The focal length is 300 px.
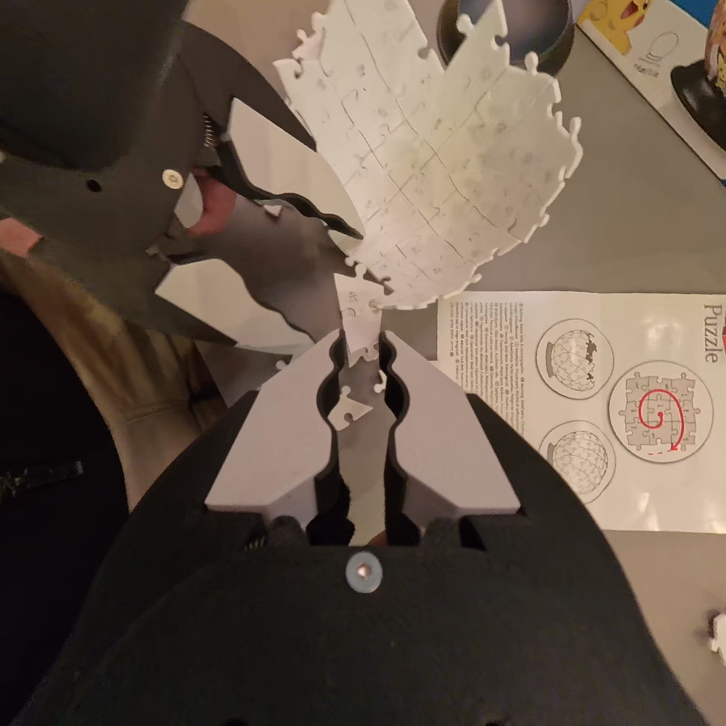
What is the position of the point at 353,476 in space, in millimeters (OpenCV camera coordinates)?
(-6, 72, 194)

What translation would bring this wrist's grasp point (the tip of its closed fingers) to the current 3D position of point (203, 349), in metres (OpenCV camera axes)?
(-0.104, 0.006, 0.045)

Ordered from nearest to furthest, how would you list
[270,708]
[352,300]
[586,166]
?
1. [270,708]
2. [352,300]
3. [586,166]

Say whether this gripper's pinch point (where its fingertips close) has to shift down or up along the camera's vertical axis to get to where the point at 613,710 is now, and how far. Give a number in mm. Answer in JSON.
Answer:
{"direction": "down", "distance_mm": 57}

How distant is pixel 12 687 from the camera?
0.401 feet

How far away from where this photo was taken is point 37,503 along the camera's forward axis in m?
0.14

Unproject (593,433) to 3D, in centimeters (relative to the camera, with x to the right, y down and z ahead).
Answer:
(14.6, 4.5, 19.3)

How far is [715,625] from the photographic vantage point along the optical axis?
0.18m

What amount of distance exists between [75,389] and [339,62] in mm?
238

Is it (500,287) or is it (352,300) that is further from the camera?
(500,287)

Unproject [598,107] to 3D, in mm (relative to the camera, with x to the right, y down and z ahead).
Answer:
(158, -172, 205)

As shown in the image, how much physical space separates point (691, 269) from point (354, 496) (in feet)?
0.86

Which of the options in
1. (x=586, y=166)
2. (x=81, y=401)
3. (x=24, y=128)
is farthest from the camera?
(x=586, y=166)

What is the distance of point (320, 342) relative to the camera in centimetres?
11.9

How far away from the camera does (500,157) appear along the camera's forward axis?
0.15m

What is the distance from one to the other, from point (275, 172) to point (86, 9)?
9.5 cm

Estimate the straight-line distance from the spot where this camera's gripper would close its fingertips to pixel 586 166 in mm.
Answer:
195

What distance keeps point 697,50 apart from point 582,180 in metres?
0.08

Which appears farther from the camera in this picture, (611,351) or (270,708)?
(611,351)

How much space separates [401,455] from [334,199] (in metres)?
0.14

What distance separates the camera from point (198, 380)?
0.27 m

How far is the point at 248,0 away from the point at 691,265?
0.35 m

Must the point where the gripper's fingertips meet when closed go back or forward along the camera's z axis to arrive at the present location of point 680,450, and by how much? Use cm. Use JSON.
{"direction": "forward", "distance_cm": 3.9}

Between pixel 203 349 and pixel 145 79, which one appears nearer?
pixel 145 79

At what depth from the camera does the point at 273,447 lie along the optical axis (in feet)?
0.25

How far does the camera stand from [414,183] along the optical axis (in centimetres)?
18.4

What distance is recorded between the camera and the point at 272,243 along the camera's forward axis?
0.20m
